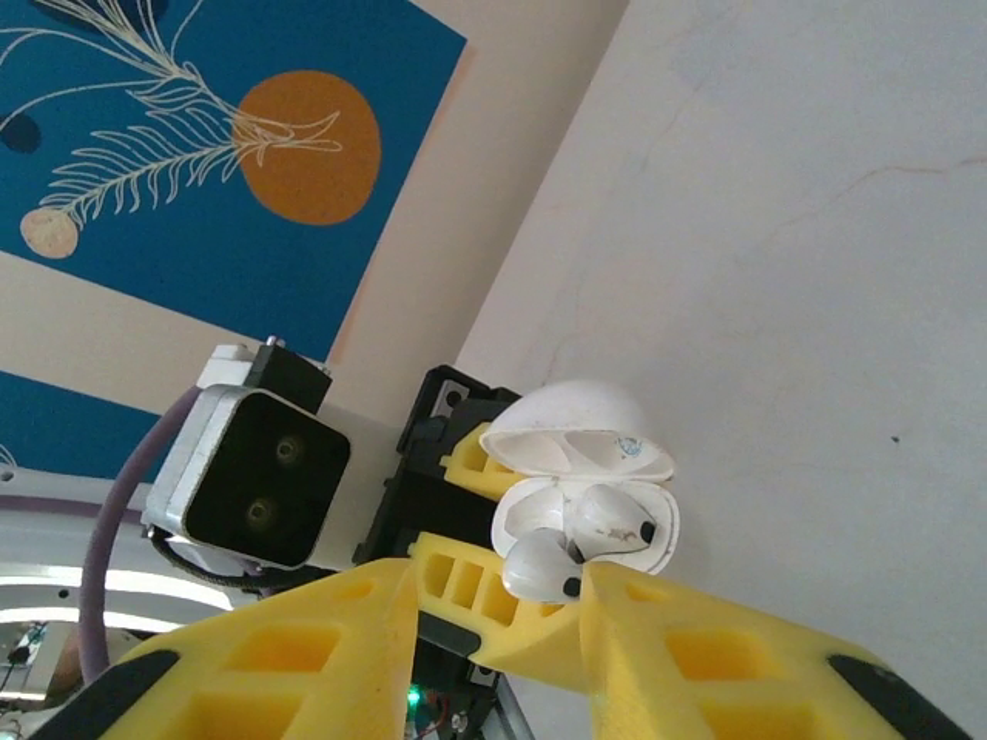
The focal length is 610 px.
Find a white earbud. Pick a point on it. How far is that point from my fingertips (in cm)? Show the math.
Where the fingertips would meet: at (499, 586), depth ≈ 9.4 cm
White earbud: at (540, 569), depth ≈ 11.7 cm
Ahead = object depth - fingertip depth = 11.7 - 9.4 = 2.3 cm
Right of the fingertips ≈ 0.8 cm
Down from the fingertips ≈ 0.5 cm
Straight-line distance = √(ahead² + right² + down²) = √(2.3² + 0.8² + 0.5²) = 2.5 cm
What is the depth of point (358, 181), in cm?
68.7
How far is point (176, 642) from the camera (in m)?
0.07
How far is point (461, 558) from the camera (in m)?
0.16
